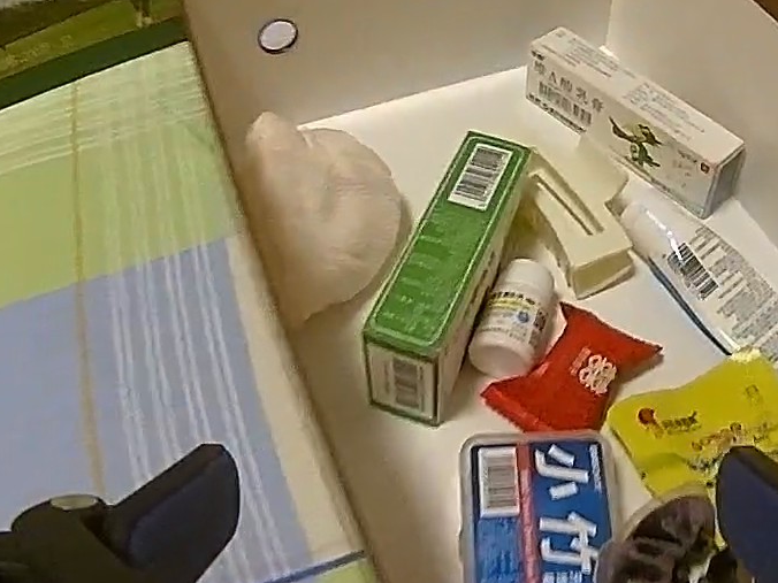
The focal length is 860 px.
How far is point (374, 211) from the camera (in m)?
0.37
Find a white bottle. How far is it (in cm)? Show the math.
Location: (517, 315)
Edges: (495, 376), (540, 264)
Span in the image = √((540 − 495)² + (376 − 264)²) = 121 px
Actual span ≈ 5.2 cm
Depth = focal length × actual span ÷ span in the image = 860 × 5.2 ÷ 121 = 37.0 cm
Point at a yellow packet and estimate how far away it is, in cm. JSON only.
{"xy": [677, 435], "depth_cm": 33.7}
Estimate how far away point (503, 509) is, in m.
0.29
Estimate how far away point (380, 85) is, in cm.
46.0
